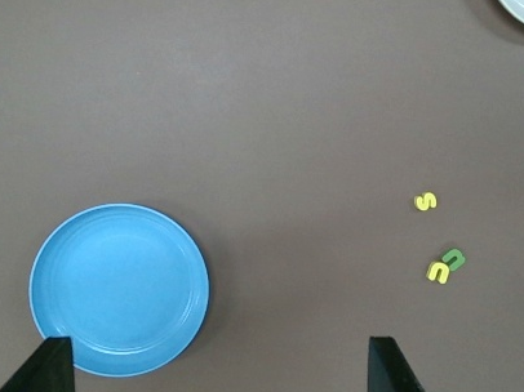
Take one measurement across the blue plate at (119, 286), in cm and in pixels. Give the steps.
Physical size ≈ 19.8 cm
Edges: (58, 227), (181, 351)
Size in the image = √((181 − 58)² + (351 − 227)²) = 175 px
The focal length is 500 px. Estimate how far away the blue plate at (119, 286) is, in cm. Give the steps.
Distance = focal length × physical size ÷ size in the image = 500 × 19.8 ÷ 175 = 56.6 cm
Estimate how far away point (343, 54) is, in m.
0.59
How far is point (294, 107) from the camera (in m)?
0.59
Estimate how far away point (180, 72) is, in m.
0.58
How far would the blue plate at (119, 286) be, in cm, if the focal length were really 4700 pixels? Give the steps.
Distance = focal length × physical size ÷ size in the image = 4700 × 19.8 ÷ 175 = 531.8 cm
